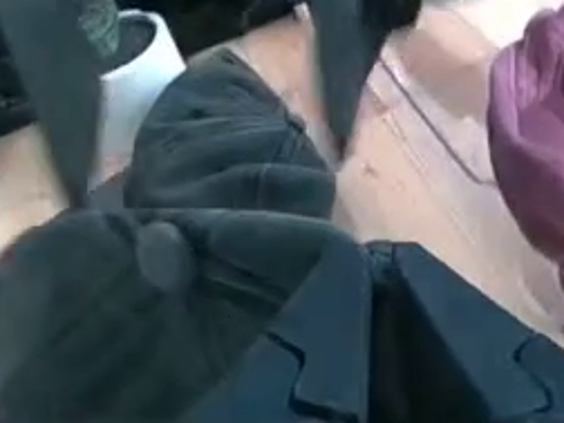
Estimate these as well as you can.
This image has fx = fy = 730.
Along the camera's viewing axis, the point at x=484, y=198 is 44.6 cm out.
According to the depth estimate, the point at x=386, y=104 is 53.2 cm from the camera.
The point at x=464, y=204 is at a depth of 44.8 cm.
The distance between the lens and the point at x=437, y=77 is 53.6 cm.
